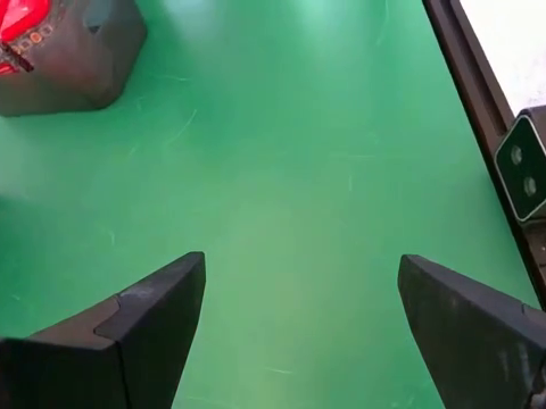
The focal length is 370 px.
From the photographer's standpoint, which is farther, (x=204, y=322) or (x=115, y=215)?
(x=115, y=215)

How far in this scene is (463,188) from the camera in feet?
0.729

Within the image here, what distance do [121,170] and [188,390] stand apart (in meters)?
0.184

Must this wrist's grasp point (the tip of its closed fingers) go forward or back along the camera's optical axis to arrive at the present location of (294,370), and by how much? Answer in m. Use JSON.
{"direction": "forward", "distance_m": 0.094}

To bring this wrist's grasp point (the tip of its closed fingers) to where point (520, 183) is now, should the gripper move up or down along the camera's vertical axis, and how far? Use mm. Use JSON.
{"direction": "up", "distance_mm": 31}

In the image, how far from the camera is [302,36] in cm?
31.6

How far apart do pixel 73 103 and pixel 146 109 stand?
78mm

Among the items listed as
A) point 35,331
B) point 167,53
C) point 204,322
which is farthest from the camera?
point 167,53

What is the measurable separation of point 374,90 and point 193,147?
5.69 inches

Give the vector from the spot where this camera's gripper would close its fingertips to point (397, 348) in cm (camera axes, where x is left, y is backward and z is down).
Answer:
(-5.9, -8.5, 5.6)

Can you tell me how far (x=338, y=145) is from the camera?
259mm

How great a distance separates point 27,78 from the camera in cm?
32.3

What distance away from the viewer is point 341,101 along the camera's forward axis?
27.5 centimetres

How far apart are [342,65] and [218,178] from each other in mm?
131

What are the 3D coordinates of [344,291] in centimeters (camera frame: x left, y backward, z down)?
(-4.1, -21.5, 5.1)

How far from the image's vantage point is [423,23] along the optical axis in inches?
11.26

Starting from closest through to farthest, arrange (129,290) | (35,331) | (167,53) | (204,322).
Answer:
1. (129,290)
2. (204,322)
3. (35,331)
4. (167,53)

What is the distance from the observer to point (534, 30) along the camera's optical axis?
25.8 cm

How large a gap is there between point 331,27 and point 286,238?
189 mm

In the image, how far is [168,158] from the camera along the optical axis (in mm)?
297

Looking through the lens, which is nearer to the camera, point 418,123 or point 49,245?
point 418,123

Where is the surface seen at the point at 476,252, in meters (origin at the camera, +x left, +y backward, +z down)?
(-0.111, -0.205, 0.027)

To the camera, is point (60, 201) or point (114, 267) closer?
point (114, 267)

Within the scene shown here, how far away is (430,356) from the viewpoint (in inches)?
3.49

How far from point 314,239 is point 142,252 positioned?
0.125 meters

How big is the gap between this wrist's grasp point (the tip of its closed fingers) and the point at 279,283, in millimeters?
121

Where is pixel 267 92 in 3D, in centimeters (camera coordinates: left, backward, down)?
(0.4, -29.8, -9.0)
